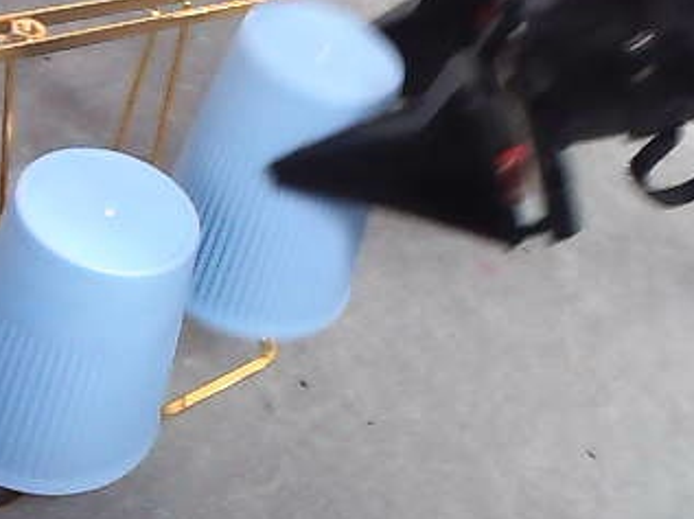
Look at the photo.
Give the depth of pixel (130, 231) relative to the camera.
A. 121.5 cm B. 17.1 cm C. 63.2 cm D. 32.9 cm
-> D. 32.9 cm
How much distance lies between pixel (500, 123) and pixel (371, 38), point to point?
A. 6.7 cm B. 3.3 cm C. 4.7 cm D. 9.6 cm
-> A. 6.7 cm
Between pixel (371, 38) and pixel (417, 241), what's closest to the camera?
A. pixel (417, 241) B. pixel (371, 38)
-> B. pixel (371, 38)
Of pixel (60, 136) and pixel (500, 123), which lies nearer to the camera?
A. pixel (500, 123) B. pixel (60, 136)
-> A. pixel (500, 123)
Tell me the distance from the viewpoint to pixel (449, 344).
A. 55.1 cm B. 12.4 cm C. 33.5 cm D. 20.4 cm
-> A. 55.1 cm
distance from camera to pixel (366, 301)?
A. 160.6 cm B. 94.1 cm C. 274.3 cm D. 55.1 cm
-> D. 55.1 cm
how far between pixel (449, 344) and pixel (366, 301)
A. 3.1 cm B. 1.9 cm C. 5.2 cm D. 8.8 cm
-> C. 5.2 cm
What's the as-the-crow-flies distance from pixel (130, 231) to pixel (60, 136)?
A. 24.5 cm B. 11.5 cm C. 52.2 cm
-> A. 24.5 cm
